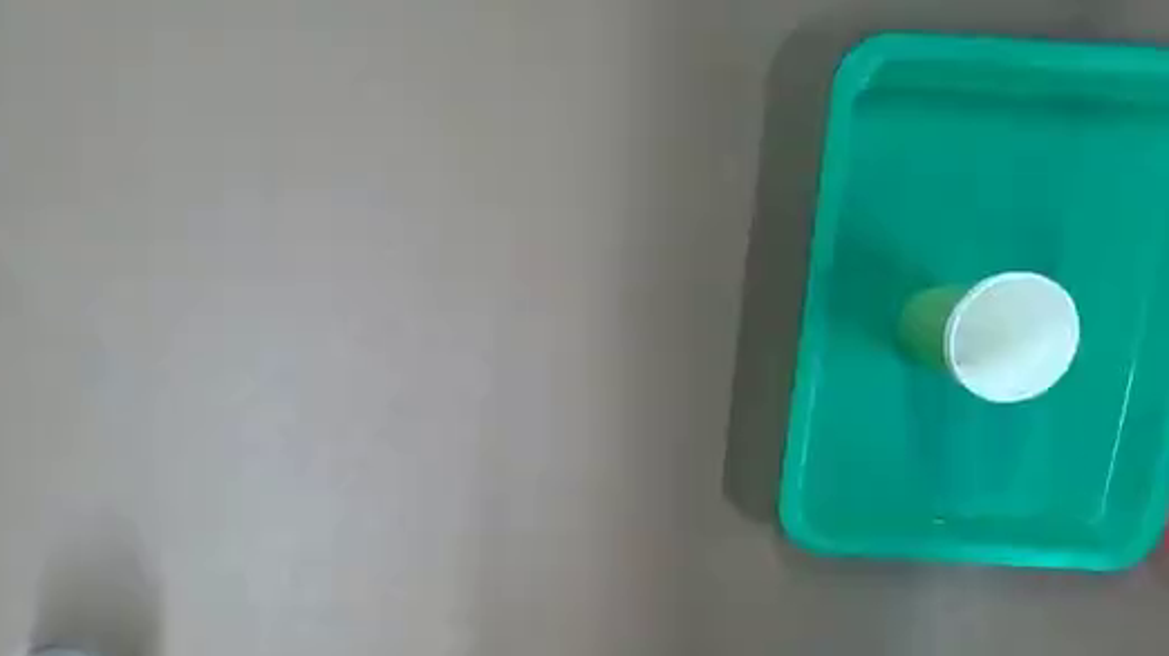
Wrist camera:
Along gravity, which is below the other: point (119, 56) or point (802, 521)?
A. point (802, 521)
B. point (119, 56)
B
